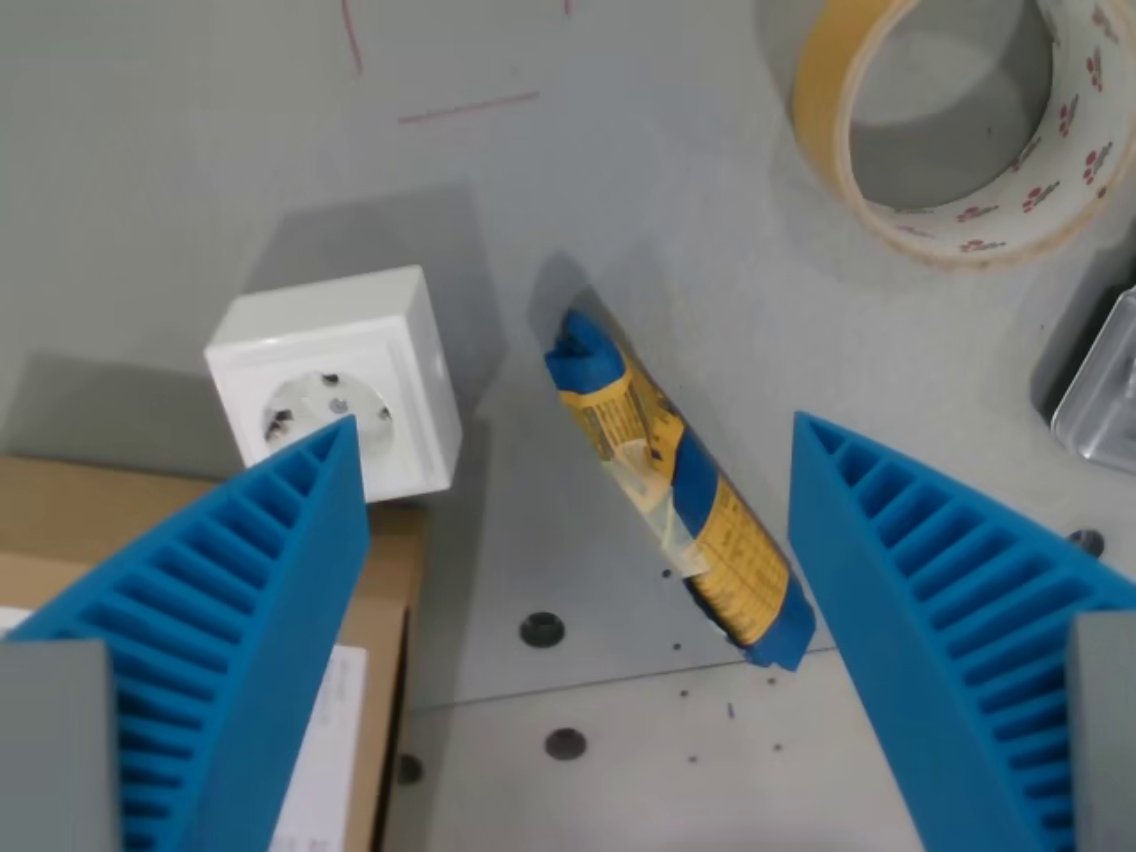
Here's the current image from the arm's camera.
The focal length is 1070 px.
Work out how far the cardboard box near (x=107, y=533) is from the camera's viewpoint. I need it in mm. I'd estimate 351 mm.
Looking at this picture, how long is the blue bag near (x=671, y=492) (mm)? Roughly 152 mm at its longest.
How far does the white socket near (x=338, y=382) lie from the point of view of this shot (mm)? It's about 334 mm away.
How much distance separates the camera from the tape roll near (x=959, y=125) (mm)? The camera is 338 mm from the tape roll near (x=959, y=125).
